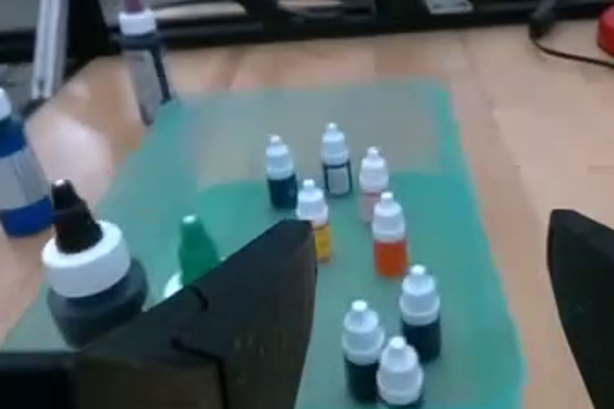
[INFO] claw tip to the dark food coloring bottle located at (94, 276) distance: 15.8 cm.
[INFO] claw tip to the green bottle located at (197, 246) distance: 10.4 cm.
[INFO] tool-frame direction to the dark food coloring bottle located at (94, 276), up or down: Down.
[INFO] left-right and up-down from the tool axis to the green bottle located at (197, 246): 6.7 cm left, then 4.4 cm down.
